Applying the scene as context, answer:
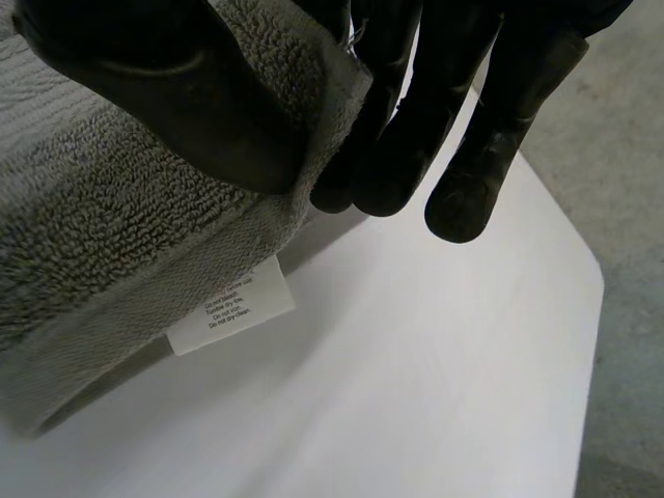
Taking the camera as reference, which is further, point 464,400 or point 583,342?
point 583,342

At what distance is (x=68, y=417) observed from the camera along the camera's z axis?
138mm

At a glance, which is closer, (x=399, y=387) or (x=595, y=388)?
(x=399, y=387)

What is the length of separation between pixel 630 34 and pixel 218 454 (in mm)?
598

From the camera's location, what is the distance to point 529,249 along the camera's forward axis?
0.448 meters

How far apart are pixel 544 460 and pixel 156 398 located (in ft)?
0.960

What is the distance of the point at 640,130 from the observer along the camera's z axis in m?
0.501

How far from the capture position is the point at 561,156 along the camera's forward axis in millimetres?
562

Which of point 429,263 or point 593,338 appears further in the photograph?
point 593,338

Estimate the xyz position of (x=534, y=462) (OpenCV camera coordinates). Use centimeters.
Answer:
(15.1, 15.9, 29.7)

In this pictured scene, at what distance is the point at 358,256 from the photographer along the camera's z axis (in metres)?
0.263

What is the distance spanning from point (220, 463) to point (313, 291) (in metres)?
0.097

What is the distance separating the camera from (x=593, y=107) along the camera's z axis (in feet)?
1.699

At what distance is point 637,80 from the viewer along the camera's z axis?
48.3 cm

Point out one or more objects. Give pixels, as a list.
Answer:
- white care label (230, 307)

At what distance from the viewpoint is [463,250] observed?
0.351 meters

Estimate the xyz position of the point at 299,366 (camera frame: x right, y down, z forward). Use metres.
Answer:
(-0.014, 0.060, 0.202)

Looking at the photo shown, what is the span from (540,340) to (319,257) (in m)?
0.253
